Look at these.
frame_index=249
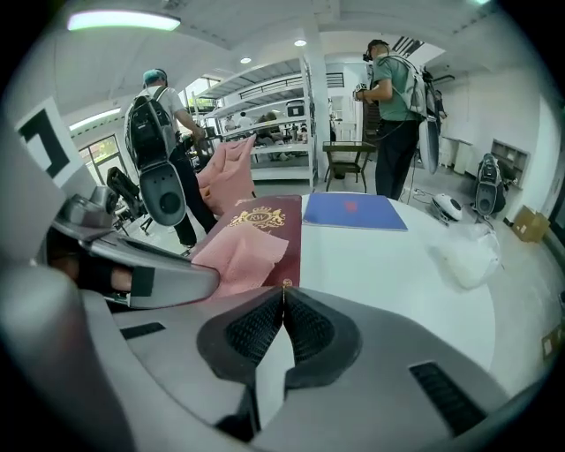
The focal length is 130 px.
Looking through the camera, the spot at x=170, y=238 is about 1395 mm away.
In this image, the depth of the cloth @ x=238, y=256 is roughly 124 mm.
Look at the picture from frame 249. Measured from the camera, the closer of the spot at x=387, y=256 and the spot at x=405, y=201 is the spot at x=387, y=256.
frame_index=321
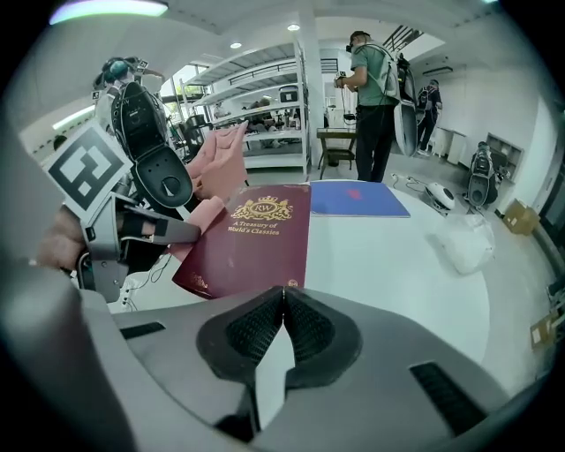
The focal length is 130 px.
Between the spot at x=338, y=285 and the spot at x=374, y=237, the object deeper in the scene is the spot at x=374, y=237.
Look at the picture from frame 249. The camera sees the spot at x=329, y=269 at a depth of 179 mm.
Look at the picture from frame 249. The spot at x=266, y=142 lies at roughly 2531 mm from the camera.
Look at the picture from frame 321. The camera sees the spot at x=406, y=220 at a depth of 206 mm.
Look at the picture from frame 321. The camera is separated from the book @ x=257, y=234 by 171 mm.
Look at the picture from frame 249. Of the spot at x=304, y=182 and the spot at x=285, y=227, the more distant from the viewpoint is the spot at x=304, y=182.
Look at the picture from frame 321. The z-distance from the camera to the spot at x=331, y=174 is 1839 mm.
